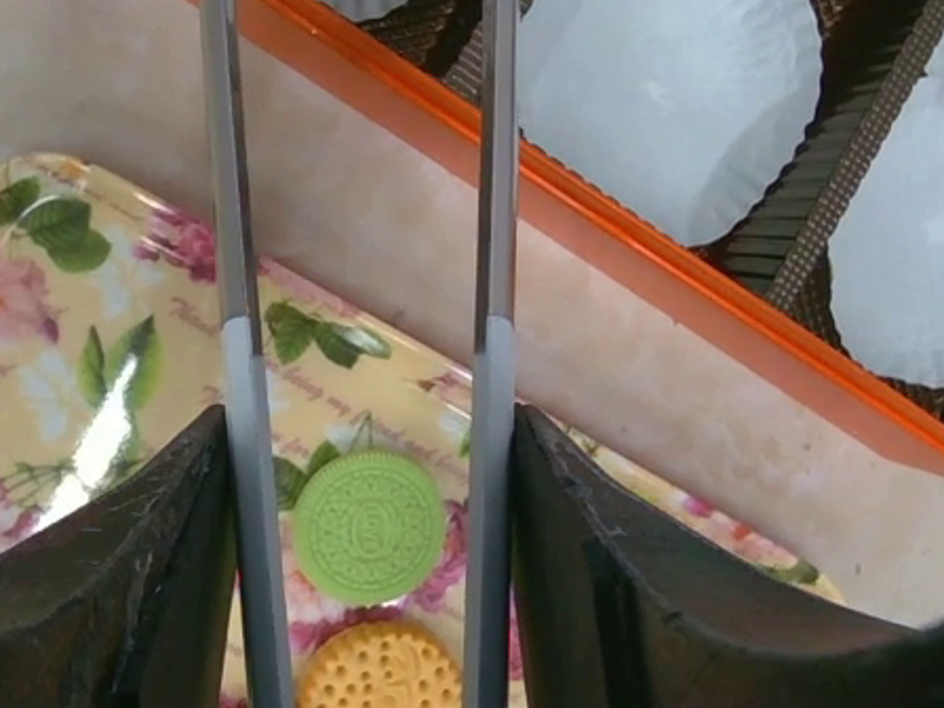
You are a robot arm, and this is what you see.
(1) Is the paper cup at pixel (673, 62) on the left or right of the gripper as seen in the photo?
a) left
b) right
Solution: b)
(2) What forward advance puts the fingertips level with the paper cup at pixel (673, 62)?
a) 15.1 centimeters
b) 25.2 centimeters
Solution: a)
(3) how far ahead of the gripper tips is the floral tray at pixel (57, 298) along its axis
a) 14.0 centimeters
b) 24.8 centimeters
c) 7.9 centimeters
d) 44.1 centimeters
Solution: c)
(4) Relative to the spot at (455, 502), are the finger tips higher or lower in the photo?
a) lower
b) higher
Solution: b)
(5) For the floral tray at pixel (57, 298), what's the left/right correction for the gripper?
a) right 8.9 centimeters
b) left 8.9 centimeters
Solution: b)
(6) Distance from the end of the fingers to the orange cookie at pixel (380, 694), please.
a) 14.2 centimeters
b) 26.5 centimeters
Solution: a)
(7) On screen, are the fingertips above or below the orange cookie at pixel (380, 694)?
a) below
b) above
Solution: b)
